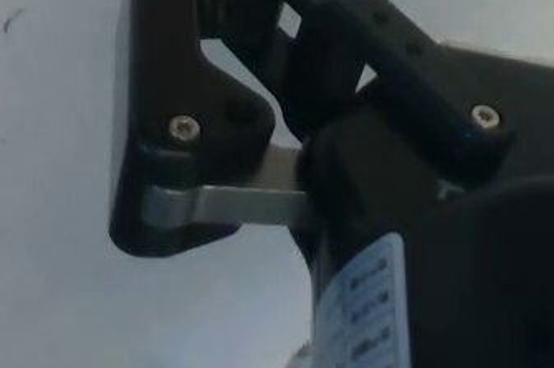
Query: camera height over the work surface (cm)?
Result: Approximately 33.8 centimetres
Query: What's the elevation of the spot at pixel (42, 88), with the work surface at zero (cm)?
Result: Approximately 0.0 centimetres
